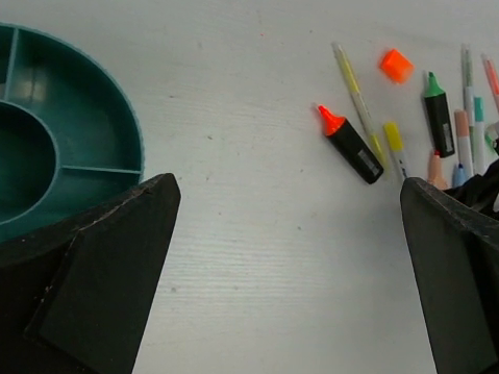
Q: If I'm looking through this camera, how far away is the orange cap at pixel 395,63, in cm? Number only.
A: 43.9
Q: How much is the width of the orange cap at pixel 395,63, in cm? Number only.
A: 3.7
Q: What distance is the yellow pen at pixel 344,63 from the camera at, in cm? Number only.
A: 41.9
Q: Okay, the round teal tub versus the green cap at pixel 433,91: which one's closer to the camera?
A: round teal tub
